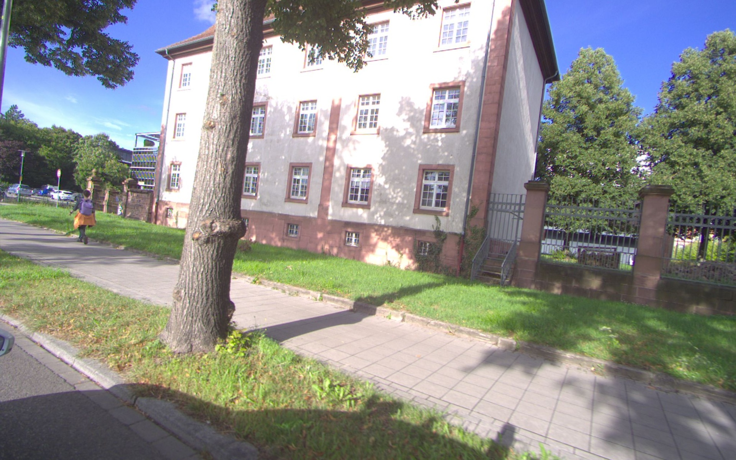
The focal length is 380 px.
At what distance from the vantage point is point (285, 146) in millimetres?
20237

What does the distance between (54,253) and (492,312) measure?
34.2 feet

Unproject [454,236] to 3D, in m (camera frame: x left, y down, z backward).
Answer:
(-3.40, -0.14, -15.07)

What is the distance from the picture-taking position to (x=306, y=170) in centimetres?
1952

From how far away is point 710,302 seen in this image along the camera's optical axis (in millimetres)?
10974

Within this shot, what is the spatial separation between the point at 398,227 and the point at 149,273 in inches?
405

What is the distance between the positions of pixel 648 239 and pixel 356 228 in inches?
431

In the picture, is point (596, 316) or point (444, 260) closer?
point (596, 316)

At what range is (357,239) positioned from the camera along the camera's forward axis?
17653 mm

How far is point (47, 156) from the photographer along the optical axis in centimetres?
7806

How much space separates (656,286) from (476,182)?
6620 mm

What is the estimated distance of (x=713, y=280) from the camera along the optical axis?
12237 mm

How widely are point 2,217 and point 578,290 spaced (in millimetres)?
24171

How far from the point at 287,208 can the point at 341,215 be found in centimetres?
358

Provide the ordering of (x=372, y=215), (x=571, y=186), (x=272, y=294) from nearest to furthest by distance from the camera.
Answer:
(x=272, y=294) → (x=372, y=215) → (x=571, y=186)

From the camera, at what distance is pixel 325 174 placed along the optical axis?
18.7 meters

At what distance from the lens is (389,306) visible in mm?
6675

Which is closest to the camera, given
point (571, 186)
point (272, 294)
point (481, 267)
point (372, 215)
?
point (272, 294)

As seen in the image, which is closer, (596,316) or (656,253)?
(596,316)

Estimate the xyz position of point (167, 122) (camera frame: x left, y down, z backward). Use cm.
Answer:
(1398, -786, -2615)

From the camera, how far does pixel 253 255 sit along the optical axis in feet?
40.1

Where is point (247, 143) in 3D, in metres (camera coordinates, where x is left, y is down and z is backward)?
(1.20, -0.91, -3.74)

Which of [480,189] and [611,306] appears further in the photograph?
[480,189]
